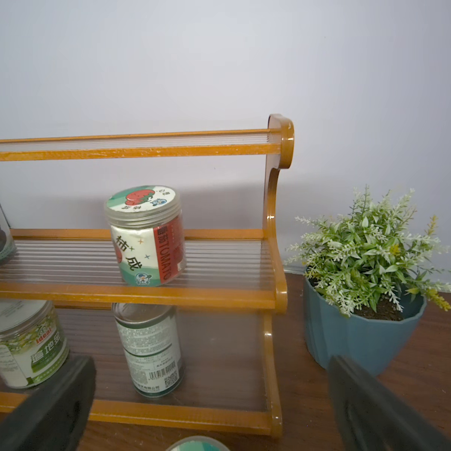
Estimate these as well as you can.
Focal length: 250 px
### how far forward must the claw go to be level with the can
Approx. 135 mm.

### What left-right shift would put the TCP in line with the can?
Should be 60 mm to the left.

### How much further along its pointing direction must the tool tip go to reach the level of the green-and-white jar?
The green-and-white jar is 153 mm ahead.

